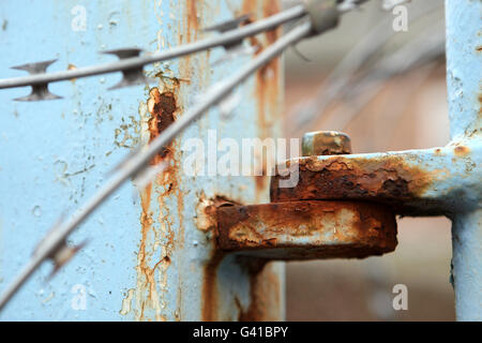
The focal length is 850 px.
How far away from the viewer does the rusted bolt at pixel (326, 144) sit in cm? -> 30.8 cm
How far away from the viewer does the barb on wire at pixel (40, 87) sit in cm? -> 25.3 cm
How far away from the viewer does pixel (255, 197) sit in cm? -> 36.5 cm
